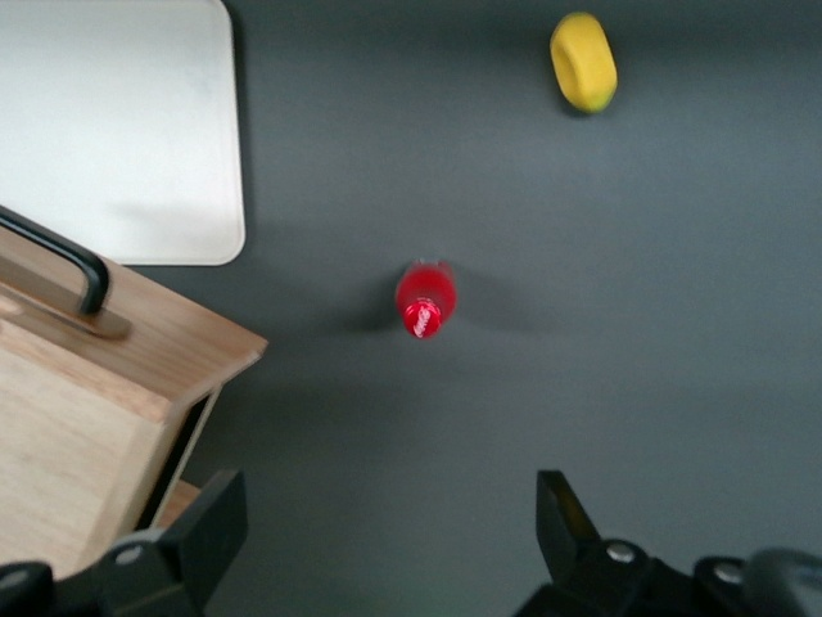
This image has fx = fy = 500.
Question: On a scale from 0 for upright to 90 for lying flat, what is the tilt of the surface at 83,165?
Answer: ~90 deg.

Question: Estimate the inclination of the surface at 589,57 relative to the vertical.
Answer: ~83 deg.

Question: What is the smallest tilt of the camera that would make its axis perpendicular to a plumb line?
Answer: ~79 deg.

